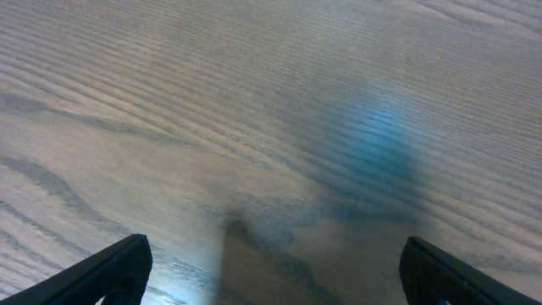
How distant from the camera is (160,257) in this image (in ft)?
0.50

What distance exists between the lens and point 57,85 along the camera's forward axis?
0.20m

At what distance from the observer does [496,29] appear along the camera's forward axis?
0.739 ft

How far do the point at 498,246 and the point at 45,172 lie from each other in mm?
277

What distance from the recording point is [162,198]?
0.545 feet

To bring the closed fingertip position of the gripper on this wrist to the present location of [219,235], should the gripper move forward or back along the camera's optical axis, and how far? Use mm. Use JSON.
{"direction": "forward", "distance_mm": 63}

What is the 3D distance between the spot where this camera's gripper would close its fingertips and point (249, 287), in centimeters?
6.6

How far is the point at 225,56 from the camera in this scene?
0.690 feet

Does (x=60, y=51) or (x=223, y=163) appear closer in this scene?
(x=223, y=163)

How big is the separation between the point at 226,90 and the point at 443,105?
0.15 m

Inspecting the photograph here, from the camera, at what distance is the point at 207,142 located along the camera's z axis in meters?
0.18

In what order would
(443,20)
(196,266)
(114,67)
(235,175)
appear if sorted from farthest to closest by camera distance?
(443,20), (114,67), (235,175), (196,266)

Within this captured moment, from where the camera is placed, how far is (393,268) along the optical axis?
15.1cm

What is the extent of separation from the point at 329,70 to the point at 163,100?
122 mm

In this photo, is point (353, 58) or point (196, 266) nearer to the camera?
point (196, 266)

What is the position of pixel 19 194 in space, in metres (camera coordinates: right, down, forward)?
(-0.155, 0.025, 0.166)

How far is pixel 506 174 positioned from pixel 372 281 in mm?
114

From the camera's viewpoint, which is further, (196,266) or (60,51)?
(60,51)

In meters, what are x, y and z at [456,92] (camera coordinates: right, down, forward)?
(0.133, -0.044, 0.199)

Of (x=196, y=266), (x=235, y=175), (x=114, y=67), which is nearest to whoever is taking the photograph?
(x=196, y=266)

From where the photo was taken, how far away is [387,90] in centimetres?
19.9

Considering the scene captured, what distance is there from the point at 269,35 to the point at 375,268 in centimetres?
18.2

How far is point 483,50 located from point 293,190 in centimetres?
19.2

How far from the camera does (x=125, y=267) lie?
81 mm

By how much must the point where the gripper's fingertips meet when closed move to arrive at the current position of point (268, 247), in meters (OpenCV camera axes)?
(-0.002, 0.020, 0.060)

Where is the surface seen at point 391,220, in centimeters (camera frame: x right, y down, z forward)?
(7.0, 4.0, 16.2)

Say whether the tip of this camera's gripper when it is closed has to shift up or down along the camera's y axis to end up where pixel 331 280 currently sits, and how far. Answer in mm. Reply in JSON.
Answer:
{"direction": "down", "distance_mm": 36}
